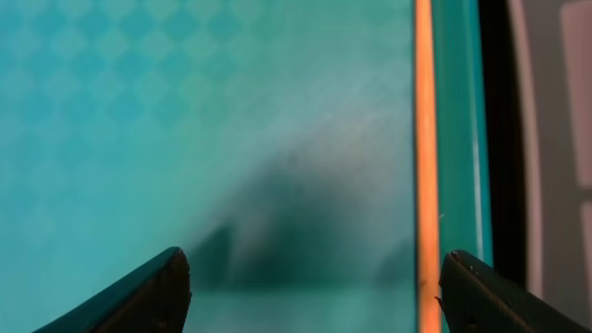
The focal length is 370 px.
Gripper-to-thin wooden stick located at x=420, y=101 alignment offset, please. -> 0.041 m right, 0.023 m up
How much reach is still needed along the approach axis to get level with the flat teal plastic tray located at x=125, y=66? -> around 0.073 m
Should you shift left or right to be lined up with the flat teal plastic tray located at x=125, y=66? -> left
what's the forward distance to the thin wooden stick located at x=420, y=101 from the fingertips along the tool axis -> around 0.065 m
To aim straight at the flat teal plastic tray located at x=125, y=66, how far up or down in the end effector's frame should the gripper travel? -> 0.034 m up
